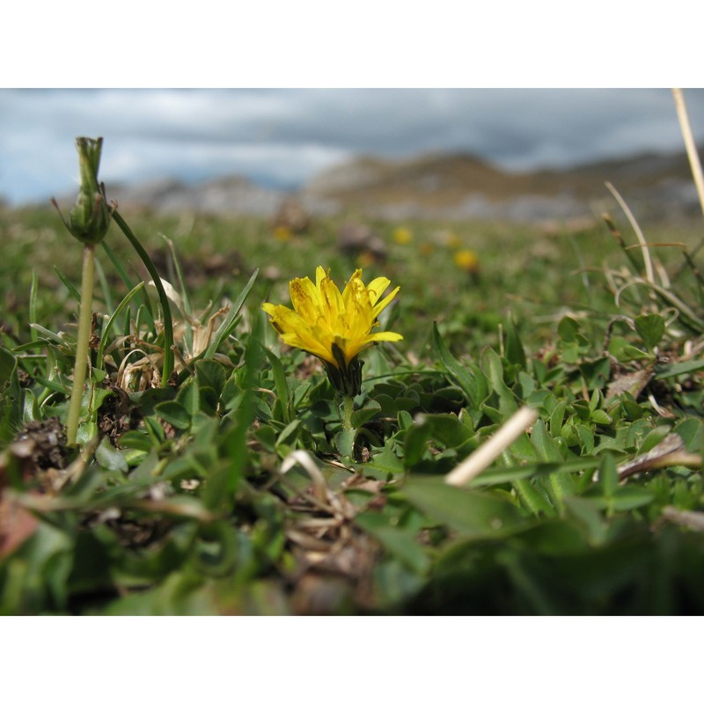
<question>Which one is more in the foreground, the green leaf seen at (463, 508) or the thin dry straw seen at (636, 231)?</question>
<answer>green leaf</answer>
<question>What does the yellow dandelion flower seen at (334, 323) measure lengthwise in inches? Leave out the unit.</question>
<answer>1.0</answer>
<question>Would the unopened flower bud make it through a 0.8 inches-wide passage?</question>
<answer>Yep.</answer>
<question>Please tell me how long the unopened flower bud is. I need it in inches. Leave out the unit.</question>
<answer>0.7</answer>
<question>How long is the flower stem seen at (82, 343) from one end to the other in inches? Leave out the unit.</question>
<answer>1.4</answer>
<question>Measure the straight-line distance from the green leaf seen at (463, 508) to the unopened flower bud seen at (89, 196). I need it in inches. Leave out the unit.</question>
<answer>3.2</answer>
